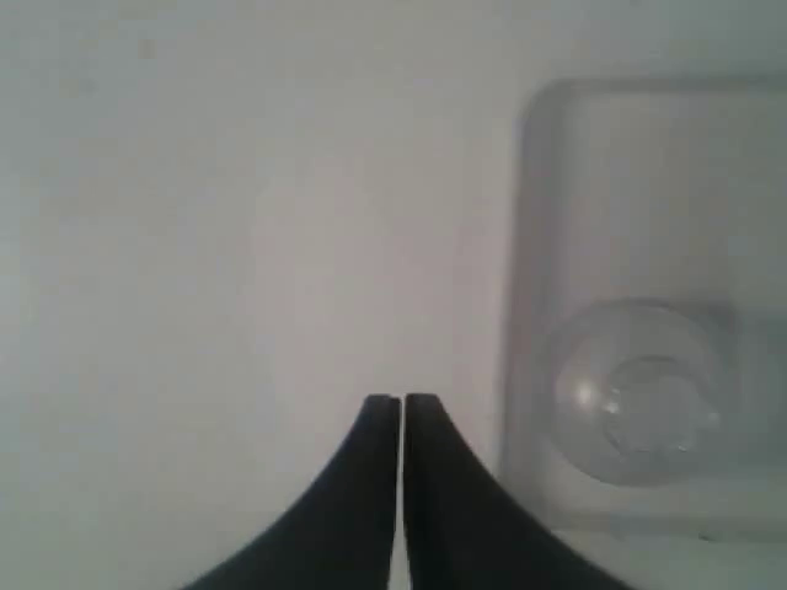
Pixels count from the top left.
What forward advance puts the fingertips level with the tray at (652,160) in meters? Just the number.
0.212
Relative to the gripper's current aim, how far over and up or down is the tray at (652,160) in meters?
0.132 right / 0.014 up
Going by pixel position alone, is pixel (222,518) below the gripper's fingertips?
yes
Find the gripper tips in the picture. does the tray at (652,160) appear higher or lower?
higher
